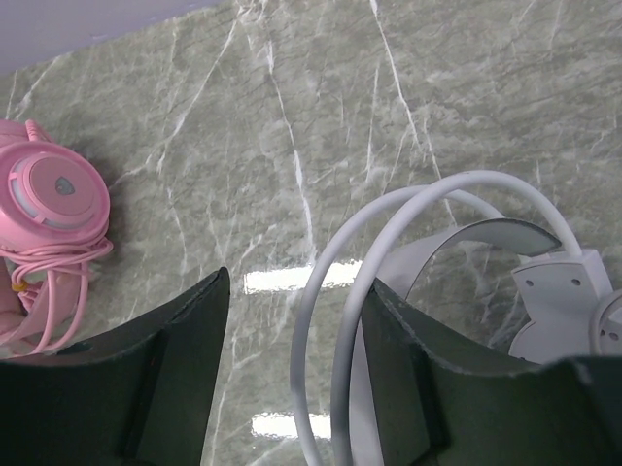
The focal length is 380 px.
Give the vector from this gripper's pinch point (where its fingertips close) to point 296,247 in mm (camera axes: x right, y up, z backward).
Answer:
(-5, 8, -169)

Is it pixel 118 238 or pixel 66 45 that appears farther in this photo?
pixel 66 45

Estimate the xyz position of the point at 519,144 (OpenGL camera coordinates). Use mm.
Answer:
(153, 66, -275)

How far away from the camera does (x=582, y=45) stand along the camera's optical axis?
269 millimetres

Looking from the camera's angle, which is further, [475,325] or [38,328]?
[38,328]

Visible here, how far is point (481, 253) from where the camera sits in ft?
0.900

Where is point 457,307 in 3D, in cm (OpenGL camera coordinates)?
(10.7, -5.2, -27.5)

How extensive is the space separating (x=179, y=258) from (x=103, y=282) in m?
0.092

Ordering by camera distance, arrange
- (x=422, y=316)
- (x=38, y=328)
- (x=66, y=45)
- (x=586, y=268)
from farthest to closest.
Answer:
(x=66, y=45) > (x=38, y=328) > (x=586, y=268) > (x=422, y=316)

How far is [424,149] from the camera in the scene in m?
0.295

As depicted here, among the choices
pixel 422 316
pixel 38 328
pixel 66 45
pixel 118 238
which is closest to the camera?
pixel 422 316

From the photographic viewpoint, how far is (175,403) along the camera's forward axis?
0.298 feet

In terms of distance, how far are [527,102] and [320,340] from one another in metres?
0.238

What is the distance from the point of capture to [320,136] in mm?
323

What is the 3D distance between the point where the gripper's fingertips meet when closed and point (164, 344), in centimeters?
7.2

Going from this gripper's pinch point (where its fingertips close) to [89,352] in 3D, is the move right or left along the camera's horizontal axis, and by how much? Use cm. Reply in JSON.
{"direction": "left", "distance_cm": 3.2}

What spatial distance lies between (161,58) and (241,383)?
0.327m

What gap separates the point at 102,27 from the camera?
399 millimetres

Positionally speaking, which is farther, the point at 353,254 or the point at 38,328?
the point at 38,328

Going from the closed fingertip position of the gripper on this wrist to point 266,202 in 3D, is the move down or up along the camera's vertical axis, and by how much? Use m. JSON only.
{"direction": "up", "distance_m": 0.046}

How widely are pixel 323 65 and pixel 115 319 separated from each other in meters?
0.308

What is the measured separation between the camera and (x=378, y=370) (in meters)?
0.104

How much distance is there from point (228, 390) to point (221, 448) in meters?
0.048

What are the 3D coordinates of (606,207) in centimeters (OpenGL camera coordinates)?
(20.0, 1.9, -25.4)

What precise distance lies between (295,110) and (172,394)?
0.286m

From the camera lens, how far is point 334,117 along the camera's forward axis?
0.321 metres

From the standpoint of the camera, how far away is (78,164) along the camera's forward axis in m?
0.346
